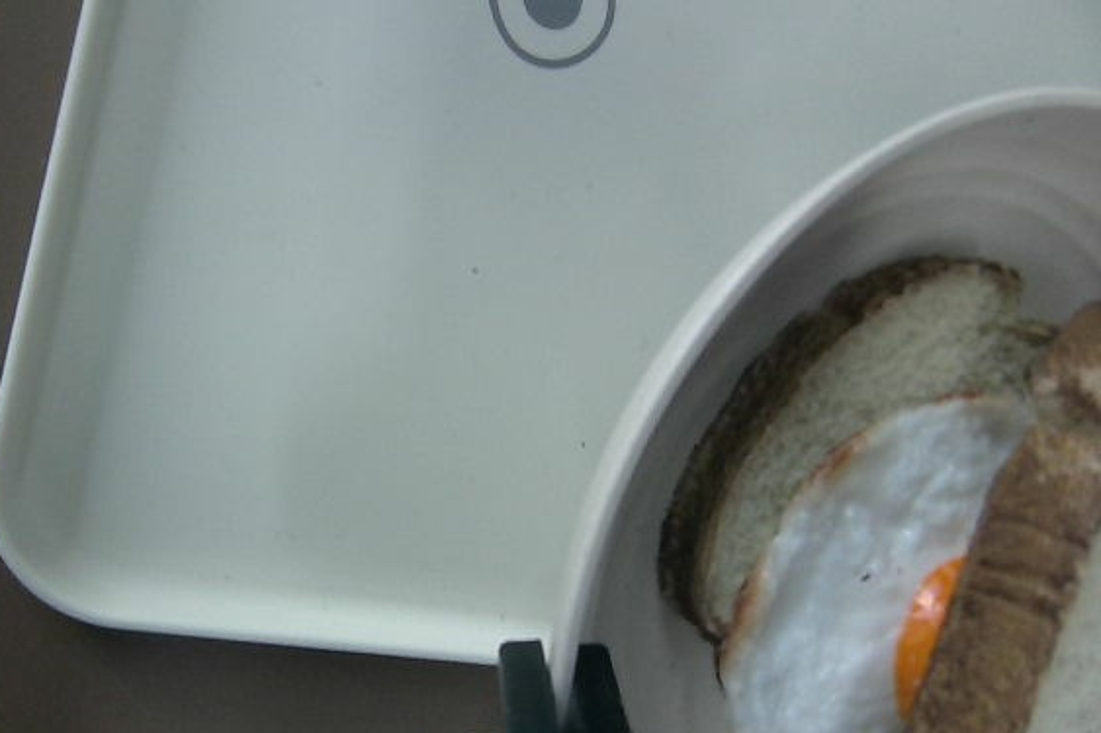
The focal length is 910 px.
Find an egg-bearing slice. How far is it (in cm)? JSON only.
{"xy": [886, 513], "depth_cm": 18.3}
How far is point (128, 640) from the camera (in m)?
0.222
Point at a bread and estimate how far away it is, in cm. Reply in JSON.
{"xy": [916, 331], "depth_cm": 18.5}
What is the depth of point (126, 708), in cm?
22.5
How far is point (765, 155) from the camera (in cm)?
26.5
